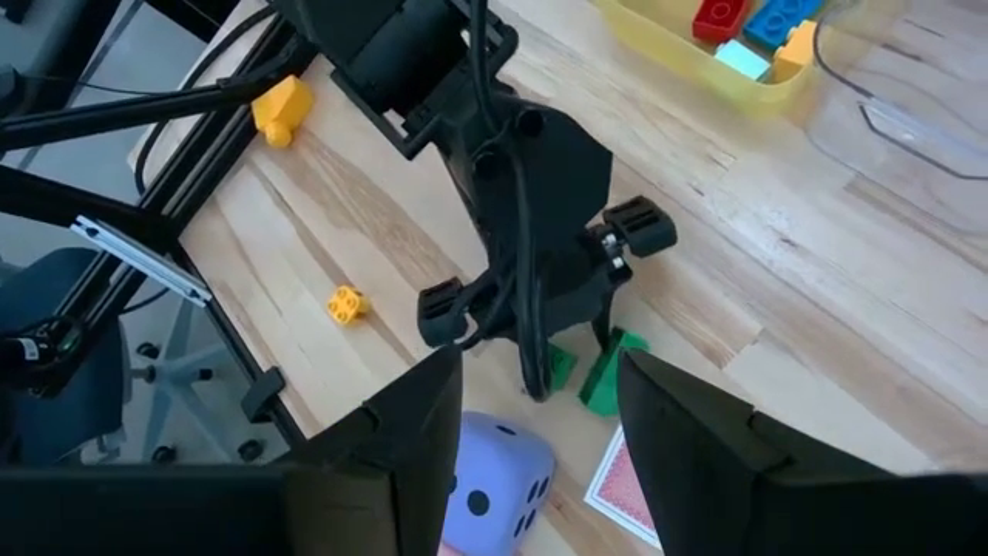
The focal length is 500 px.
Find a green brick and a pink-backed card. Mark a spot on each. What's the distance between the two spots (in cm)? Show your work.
Green brick: pixel (598, 393), depth ≈ 37.8 cm
Pink-backed card: pixel (615, 496), depth ≈ 36.2 cm
Gap across the image ≈ 7.2 cm
Depth gap = 37.8 − 36.2 = 1.6 cm
Total distance = √(gap across the image² + depth gap²) = √(7.2² + 1.6²) = 7.4 cm
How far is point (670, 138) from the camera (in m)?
0.413
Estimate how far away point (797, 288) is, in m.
0.358
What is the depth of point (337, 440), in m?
0.064
